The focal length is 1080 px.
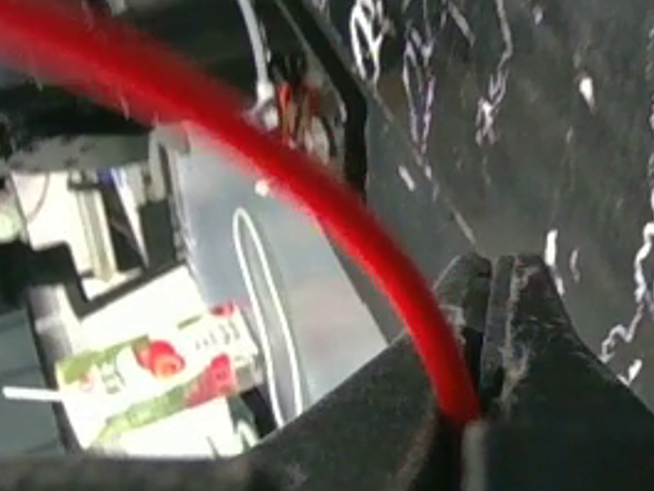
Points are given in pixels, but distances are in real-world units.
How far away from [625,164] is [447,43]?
0.096 metres

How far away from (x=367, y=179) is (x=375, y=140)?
27mm

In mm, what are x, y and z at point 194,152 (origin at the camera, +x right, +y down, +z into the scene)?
(-96, -72, 852)

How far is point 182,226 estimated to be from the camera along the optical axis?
3.379ft

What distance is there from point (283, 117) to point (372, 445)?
0.424m

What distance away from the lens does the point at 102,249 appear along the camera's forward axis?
156.8 cm

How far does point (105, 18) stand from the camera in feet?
1.563

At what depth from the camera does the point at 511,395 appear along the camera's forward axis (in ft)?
0.301

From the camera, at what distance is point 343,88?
0.431 m

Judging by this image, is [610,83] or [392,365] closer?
[392,365]

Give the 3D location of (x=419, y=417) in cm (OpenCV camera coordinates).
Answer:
(0.8, 1.4, 8.8)

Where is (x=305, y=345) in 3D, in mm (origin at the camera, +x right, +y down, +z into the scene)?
(-9, 59, 662)

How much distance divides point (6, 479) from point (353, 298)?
483mm

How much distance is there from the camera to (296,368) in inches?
27.59

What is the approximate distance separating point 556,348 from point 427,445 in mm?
25

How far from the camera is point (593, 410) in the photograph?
86mm

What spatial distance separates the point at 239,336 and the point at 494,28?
22.51 inches

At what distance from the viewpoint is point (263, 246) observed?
69.6cm

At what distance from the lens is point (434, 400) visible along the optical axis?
0.307 feet
